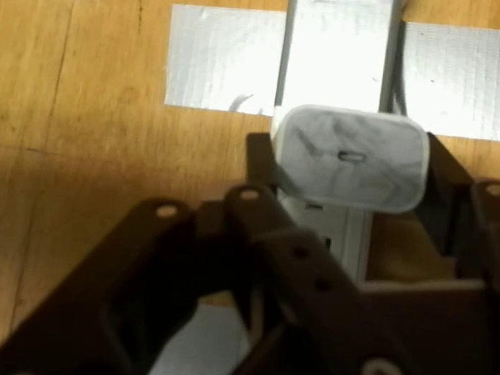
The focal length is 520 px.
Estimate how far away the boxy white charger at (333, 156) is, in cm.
15.2
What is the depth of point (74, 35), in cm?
25.0
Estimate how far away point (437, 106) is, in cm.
22.1
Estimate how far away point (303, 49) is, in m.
0.208
